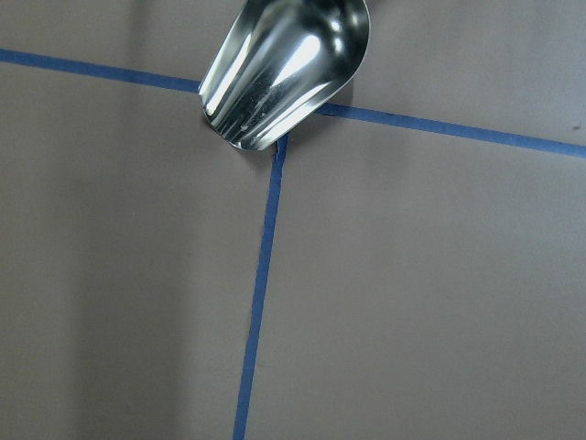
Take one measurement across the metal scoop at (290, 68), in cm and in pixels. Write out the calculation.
Actual size ≈ 9.7 cm
Edges: (227, 34), (336, 93)
Size in the image = √((336 - 227)² + (93 - 34)²) = 124 px
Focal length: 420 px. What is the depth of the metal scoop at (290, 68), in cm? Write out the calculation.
Distance from the camera = focal length × actual size / size in the image = 420 × 9.7 / 124 = 32.9 cm
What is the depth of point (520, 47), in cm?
37.2
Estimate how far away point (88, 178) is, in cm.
34.6
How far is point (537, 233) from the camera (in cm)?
38.1
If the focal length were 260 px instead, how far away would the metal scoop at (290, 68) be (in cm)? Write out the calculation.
Distance from the camera = focal length × actual size / size in the image = 260 × 9.7 / 124 = 20.3 cm
